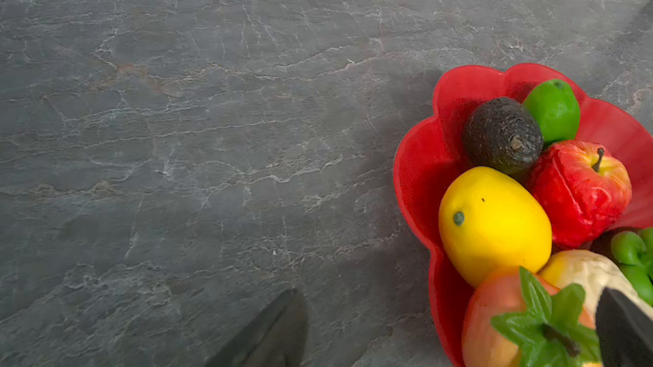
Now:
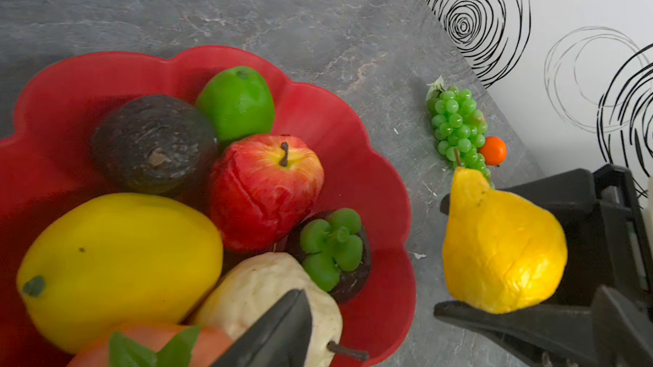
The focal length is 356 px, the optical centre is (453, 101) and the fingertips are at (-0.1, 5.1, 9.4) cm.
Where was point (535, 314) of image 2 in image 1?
out of view
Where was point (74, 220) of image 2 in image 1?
[473, 178]
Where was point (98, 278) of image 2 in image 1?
[492, 224]
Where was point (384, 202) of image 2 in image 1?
out of view
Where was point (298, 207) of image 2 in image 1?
[611, 214]
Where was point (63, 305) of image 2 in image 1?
[472, 239]
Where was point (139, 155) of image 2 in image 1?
[504, 139]
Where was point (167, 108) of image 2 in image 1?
[517, 106]
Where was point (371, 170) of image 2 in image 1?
out of view
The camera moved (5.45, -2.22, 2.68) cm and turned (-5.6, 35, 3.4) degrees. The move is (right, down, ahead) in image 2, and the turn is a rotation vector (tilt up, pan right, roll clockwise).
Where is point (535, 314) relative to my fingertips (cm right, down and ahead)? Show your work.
Same point in image 1: out of view, so can't triangulate
Depth by eye ≈ 15.4 cm
Right of the camera ≈ 3.6 cm
Down from the camera ≈ 8.6 cm
Offset = (right, down, depth) − fingertips = (3.6, 8.6, 15.4) − (-0.1, 5.1, 9.4) = (3.7, 3.5, 6.0) cm
Would closing now pinch that exact spot? no
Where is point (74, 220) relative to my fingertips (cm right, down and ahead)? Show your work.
Same point in image 1: (473, 178)
Lens distortion: small
With the camera's turn undone = (473, 178) rotated by (5.6, -35, -3.4) degrees = (239, 157)
Shift in x = 239 − 74 = 165 px
Pixels from centre = 239 − 453 = -214 px
Depth = (focal length × move right − pixels from centre × move ahead) ÷ shift = (356 × 5.45 − (-214) × 2.68) ÷ 165 = (1940.2 − (-573.52)) ÷ 165 = 2513.72 ÷ 165 = 15.2 cm
Right of the camera ≈ -16.2 cm
Down from the camera ≈ 4.7 cm
Offset = (right, down, depth) − fingertips = (-16.2, 4.7, 15.2) − (-0.1, 5.1, 9.4) = (-16.1, -0.4, 5.8) cm
Would closing now pinch that exact spot? no
